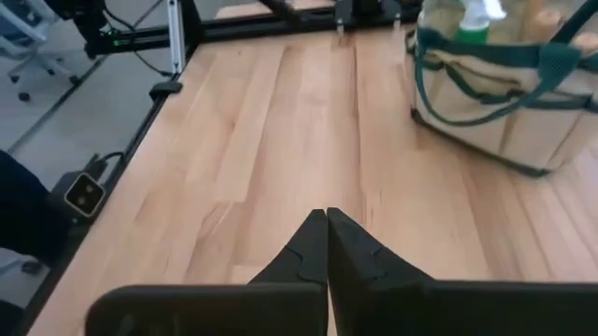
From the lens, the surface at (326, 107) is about 45.6 centimeters away.
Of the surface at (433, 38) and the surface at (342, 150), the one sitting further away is the surface at (342, 150).
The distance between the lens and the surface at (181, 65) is 59.9 centimeters.
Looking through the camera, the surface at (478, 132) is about 32.7 centimeters away.
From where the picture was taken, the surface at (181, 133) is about 47.1 centimeters away.
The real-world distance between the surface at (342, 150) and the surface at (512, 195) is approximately 19.4 centimeters.
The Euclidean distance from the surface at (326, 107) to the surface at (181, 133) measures 22.7 centimeters.
